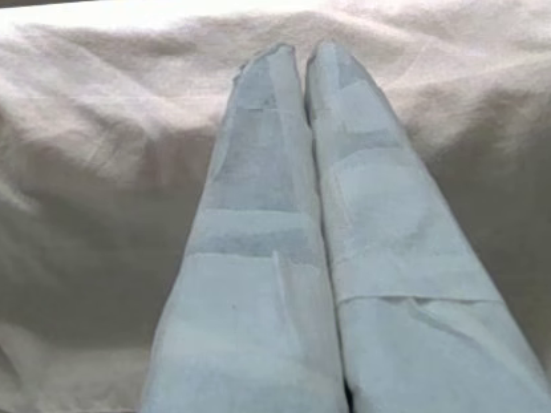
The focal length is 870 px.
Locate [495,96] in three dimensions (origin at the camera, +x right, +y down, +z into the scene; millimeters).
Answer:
(163, -83, 649)

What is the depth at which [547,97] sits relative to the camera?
0.64 m

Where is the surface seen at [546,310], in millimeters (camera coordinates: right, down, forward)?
(211, 79, 702)

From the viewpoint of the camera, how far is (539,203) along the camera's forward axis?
2.198 feet

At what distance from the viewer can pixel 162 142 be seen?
2.213ft

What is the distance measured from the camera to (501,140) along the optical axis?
65.2cm

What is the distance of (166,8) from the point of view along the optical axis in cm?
70.1

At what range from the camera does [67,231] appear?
0.71 metres

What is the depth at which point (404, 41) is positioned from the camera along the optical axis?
0.68 meters

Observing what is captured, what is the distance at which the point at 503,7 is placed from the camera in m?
0.68

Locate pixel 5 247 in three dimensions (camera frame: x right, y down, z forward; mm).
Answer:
(-223, 33, 711)

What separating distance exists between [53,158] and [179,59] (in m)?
0.13

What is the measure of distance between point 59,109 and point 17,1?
0.27 metres

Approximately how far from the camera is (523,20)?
666 mm
